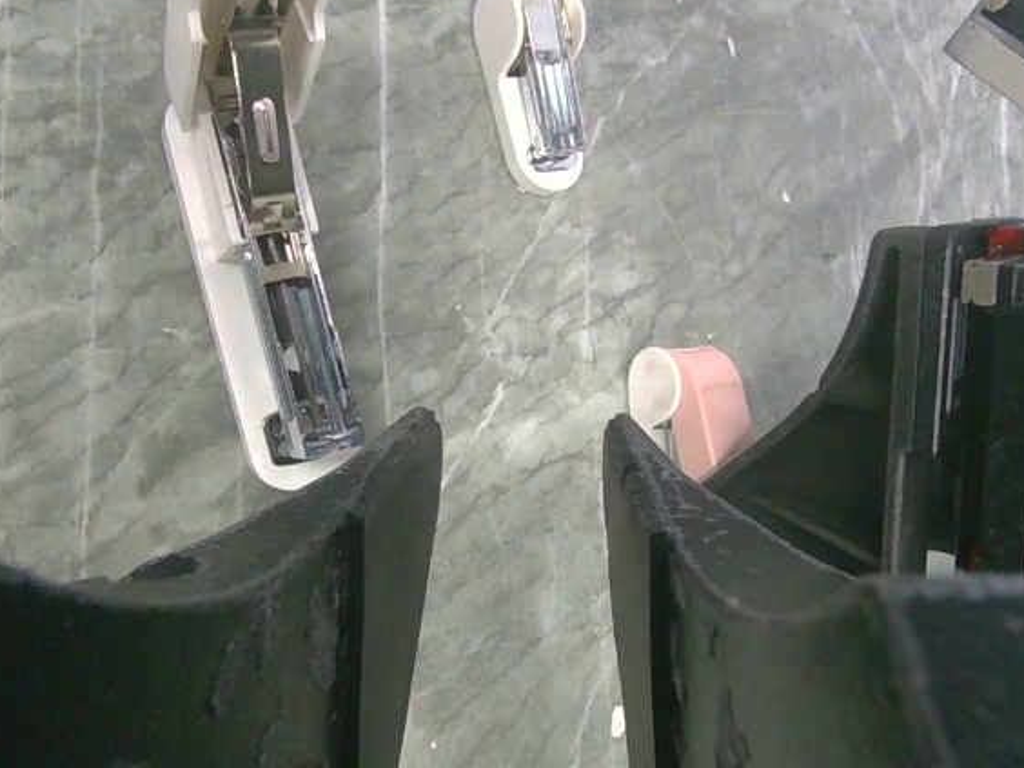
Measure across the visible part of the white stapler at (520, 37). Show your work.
Actual span ≈ 3.5 cm
Edge pixels: (475, 31), (581, 46)
Span in the image = sqrt((581 - 475)^2 + (46 - 31)^2) = 107 px
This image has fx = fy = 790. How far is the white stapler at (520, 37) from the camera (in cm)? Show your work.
Distance from the camera = focal length * actual span / span in the image = 790 * 3.5 / 107 = 25.8 cm
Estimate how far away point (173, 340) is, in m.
0.198
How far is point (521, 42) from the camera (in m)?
0.246
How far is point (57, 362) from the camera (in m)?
0.183
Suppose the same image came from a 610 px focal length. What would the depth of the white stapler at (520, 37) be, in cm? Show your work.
Distance from the camera = focal length * actual span / span in the image = 610 * 3.5 / 107 = 20.0 cm
